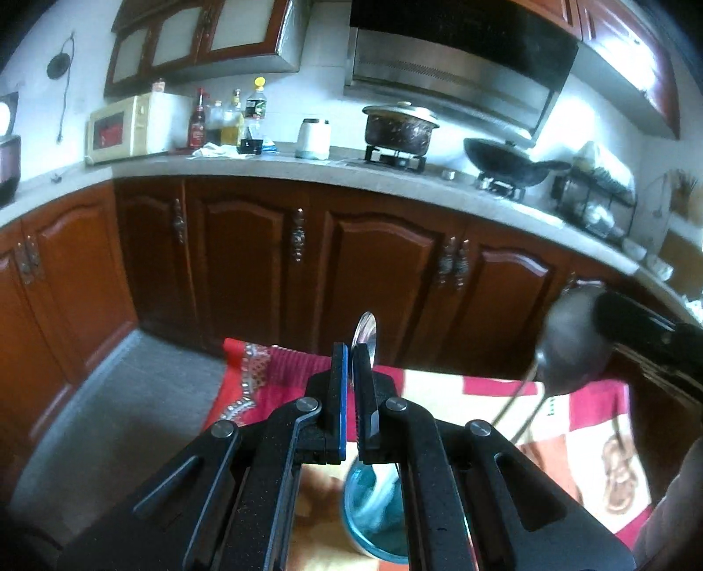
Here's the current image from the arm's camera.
teal cup pixel: (377, 518)
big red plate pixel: No big red plate in view
kitchen counter (x, y): (280, 168)
point (575, 284) distance from viewpoint: 65.1 centimeters
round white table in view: N
measured depth of the spoon near (365, 334): 12.6 centimeters
